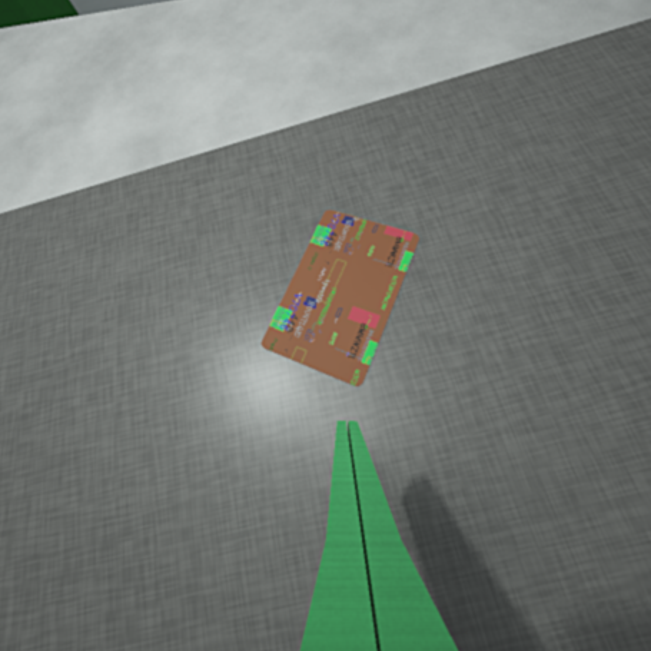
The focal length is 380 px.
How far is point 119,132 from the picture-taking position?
10.05 inches

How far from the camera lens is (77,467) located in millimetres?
184

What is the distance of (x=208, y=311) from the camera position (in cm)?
20.2

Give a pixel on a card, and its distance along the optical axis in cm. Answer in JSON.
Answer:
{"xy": [341, 296], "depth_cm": 19.5}

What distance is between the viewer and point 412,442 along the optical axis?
6.74 inches

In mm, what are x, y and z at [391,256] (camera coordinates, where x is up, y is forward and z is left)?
(36, 199, -34)

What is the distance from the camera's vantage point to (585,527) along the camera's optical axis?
0.156m

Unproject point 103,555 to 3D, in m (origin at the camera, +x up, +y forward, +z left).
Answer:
(-0.100, 0.171, 0.098)

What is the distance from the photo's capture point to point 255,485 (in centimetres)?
17.3

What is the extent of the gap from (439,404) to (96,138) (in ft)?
0.926

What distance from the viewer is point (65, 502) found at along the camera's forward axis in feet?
0.588

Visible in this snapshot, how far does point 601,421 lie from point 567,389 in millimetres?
16

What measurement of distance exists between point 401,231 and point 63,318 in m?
0.195

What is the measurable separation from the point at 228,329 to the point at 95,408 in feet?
0.255

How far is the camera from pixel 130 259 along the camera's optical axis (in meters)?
0.218
